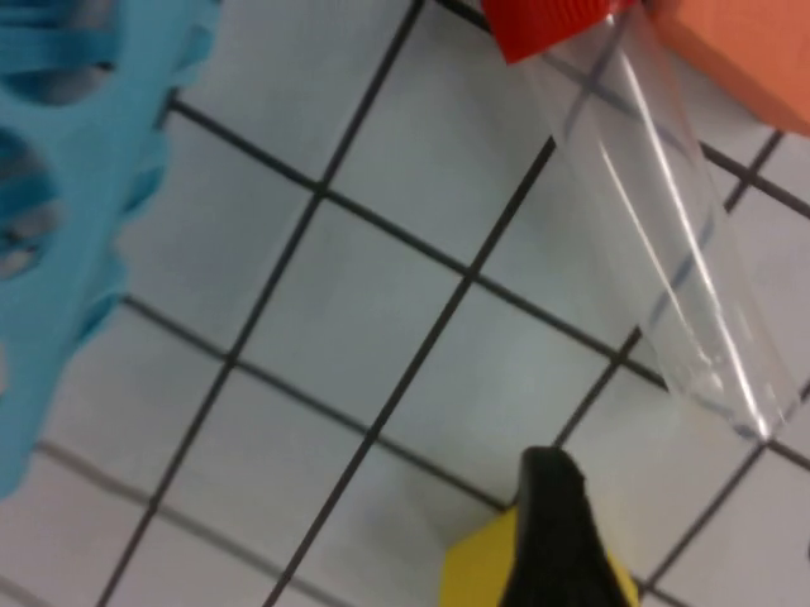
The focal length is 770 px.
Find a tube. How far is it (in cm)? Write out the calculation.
Location: (648, 215)
Opposite edges: (608, 262), (725, 212)
Span in the image = sqrt((725 - 608)**2 + (262 - 212)**2) = 127 px
Physical span ~ 2.8 cm
Distance from the camera = focal length * physical span / span in the image = 770 * 2.8 / 127 = 17.0 cm
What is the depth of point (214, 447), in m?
0.207
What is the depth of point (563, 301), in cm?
18.6
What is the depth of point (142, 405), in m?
0.206
